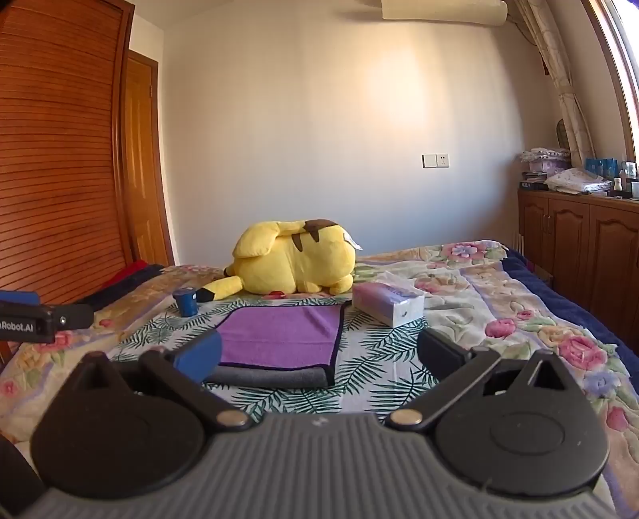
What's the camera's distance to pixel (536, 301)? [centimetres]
58.4 centimetres.
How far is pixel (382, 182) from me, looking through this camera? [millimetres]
1738 millimetres.
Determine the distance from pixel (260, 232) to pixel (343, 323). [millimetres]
409 millimetres.
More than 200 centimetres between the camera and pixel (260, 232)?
Nope.
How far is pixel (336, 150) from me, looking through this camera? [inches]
68.2 inches.
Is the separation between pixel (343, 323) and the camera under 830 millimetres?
Yep.
